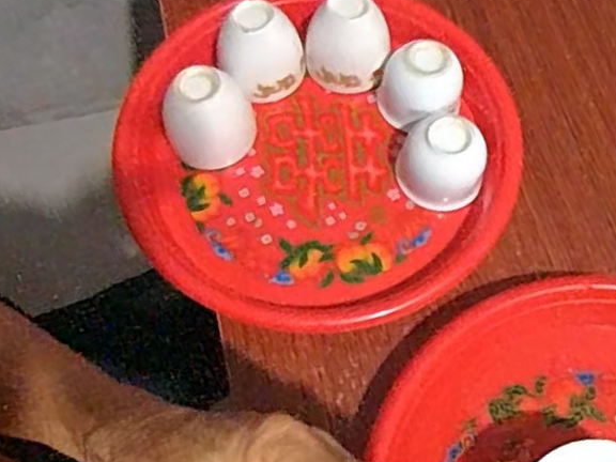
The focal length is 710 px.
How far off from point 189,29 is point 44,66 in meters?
0.66

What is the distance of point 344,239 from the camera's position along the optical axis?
1.409ft

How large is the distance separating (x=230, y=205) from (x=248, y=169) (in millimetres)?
28

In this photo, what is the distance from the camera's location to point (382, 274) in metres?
0.42

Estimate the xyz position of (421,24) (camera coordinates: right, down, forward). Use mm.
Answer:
(76, -137, 468)

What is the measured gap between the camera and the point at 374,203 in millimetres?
439

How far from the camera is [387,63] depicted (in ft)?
1.46

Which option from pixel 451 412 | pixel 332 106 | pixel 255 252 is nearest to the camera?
pixel 451 412

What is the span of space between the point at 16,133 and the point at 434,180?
0.90m

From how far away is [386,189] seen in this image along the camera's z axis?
443 millimetres

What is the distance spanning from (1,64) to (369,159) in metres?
0.77

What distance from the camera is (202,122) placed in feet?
1.40

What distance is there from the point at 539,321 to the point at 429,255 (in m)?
0.07

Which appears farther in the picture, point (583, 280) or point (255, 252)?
point (255, 252)

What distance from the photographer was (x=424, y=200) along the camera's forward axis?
1.429 feet

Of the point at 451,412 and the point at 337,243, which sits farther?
the point at 337,243

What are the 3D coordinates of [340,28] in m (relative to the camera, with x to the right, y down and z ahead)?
(0.021, -0.126, 0.442)

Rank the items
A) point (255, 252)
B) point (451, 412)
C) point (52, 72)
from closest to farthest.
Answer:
point (451, 412) < point (255, 252) < point (52, 72)

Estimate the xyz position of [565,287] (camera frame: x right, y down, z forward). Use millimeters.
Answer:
(142, 31, 383)

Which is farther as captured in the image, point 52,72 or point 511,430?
point 52,72

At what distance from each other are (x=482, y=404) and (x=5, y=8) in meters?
0.84

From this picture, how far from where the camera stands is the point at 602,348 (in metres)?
0.39

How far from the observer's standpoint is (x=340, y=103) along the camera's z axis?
47.3cm
